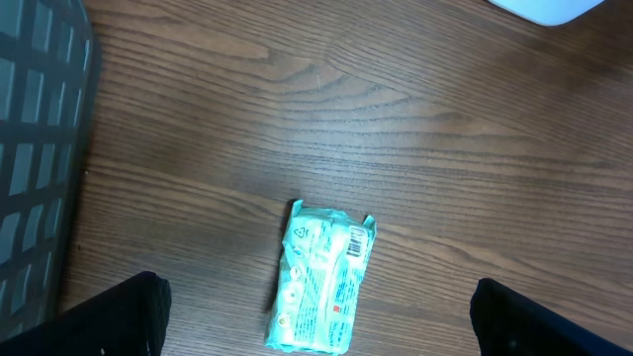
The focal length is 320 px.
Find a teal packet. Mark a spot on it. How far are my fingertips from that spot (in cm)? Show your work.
Where the fingertips would meet: pixel (314, 292), depth ~ 9.5 cm
Teal packet: pixel (328, 241), depth ~ 26.8 cm
Ahead = object depth - fingertip depth = 26.8 - 9.5 = 17.3 cm
Right of the fingertips ~ 1.0 cm
Down from the fingertips ~ 1.9 cm
Straight-line distance = sqrt(ahead**2 + right**2 + down**2) = sqrt(17.3**2 + 1.0**2 + 1.9**2) = 17.4 cm
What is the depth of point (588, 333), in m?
0.064
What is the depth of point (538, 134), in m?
0.321
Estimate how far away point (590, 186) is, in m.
0.336
